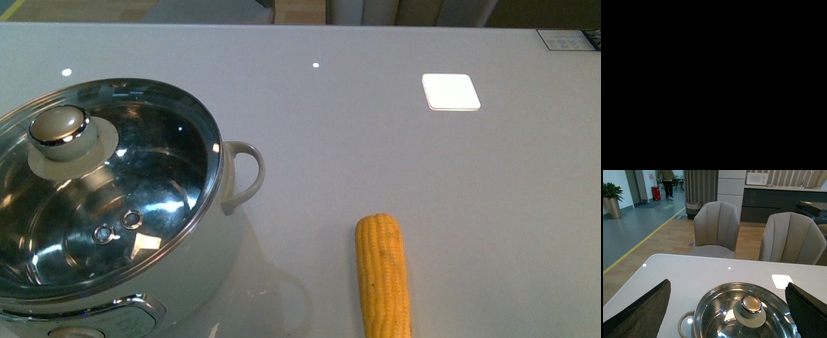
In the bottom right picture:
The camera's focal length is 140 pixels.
### From the hand camera, give the lid knob at (x=751, y=305)'s vertical offset from the gripper centerline. I need it in centimetres. Just the number. Use signs: + is down.
+16.1

### From the hand camera, give the pot at (x=708, y=316)'s vertical offset from the gripper centerline. I need it in centimetres. Just the number. Use signs: + is down.
+24.7

### Is the gripper going to be short of the pot at (x=708, y=316) even after moving 20 cm in the direction it points? True or false?
false

### Work out how far left or right the pot at (x=708, y=316) is from the claw. I need it in centimetres. Just the number. Count left as positive.
+2.5

### Please say if the lid knob at (x=751, y=305) is on the left or right of the tool.
right

### Forward distance along the approach axis, fingertips to the lid knob at (x=751, y=305) (centimetres)? Just the number.
12.0

